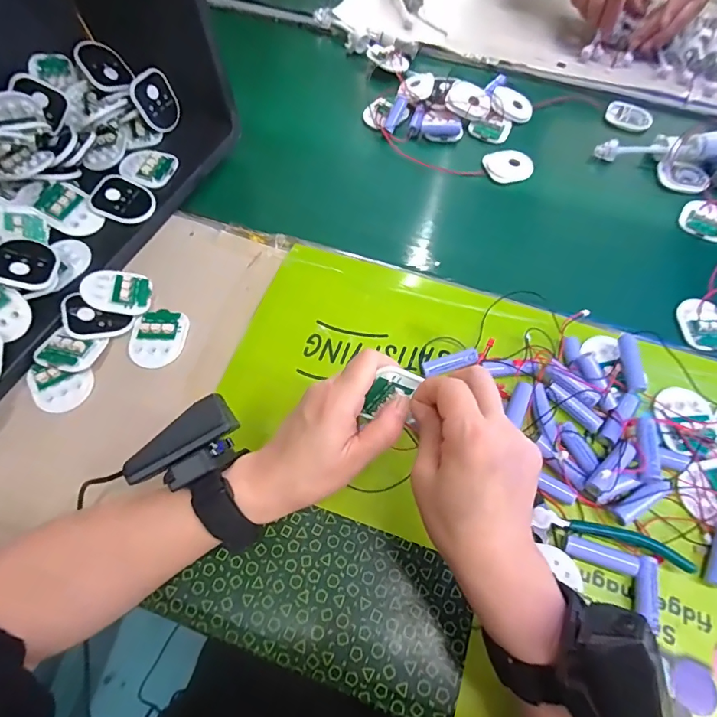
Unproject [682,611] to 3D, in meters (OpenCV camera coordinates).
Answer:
(0.229, 0.178, 0.326)

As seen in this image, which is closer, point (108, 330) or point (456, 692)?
point (456, 692)

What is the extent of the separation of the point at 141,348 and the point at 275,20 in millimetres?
602

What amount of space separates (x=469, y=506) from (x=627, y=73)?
2.387ft

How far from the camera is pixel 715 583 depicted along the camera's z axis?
0.326 metres

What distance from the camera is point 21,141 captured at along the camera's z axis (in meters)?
0.435

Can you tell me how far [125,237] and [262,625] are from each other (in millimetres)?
377

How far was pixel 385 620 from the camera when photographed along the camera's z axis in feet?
1.046

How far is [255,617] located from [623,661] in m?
0.225

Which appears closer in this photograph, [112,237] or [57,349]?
[57,349]

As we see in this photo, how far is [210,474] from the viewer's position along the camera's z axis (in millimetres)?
284

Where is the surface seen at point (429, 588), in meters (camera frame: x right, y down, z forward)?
(0.051, 0.164, 0.329)

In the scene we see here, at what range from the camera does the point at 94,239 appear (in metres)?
0.451

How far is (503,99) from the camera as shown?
0.603 m

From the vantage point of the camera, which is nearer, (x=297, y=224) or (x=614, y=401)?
(x=614, y=401)

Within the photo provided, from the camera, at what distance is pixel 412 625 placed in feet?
1.042

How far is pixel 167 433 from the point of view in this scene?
0.287 meters

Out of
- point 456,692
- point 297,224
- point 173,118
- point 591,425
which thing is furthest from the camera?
point 297,224

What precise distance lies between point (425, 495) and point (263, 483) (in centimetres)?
10.2

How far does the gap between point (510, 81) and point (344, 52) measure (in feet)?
0.827

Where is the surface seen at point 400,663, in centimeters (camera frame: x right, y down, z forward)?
(2.8, 20.3, 30.7)

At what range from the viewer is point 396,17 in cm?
72.2

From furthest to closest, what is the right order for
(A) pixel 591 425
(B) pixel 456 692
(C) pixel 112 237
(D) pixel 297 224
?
1. (D) pixel 297 224
2. (C) pixel 112 237
3. (A) pixel 591 425
4. (B) pixel 456 692
